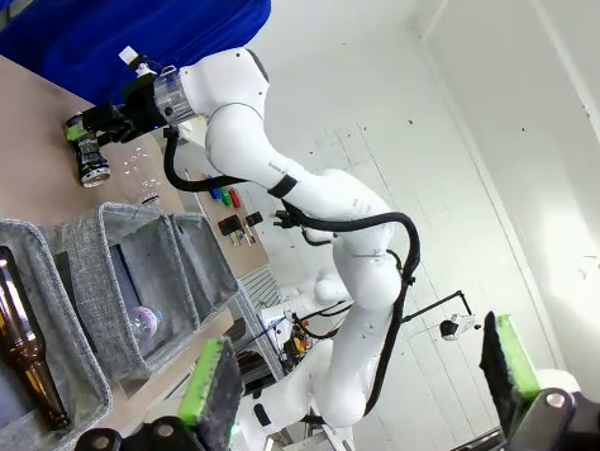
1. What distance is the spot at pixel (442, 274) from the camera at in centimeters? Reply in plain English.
That's 358 cm.
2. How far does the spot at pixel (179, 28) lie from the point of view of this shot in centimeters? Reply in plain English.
The spot at pixel (179, 28) sits about 87 cm away.
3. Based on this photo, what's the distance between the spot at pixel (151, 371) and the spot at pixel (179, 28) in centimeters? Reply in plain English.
approx 68 cm
